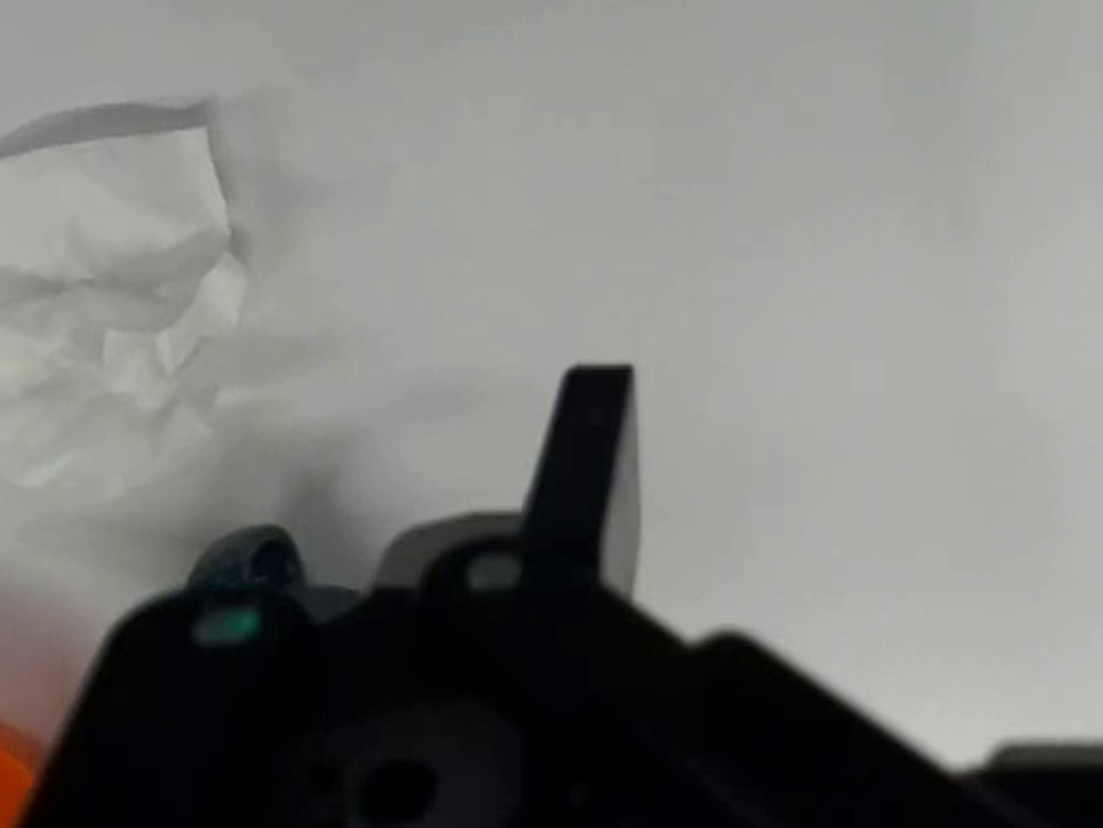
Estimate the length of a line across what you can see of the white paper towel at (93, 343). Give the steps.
Physical size: about 17.1 cm
Opposite edges: (87, 504), (102, 108)
Size in the image = sqrt((102 - 87)^2 + (504 - 108)^2) = 396 px
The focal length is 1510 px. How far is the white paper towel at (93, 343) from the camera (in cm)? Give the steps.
Distance from the camera = focal length * physical size / size in the image = 1510 * 17.1 / 396 = 65.2 cm
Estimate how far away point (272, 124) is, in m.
0.643
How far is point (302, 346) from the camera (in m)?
0.649
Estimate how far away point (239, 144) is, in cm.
64.3
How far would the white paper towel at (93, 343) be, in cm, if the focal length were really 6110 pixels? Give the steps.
Distance from the camera = focal length * physical size / size in the image = 6110 * 17.1 / 396 = 263.8 cm
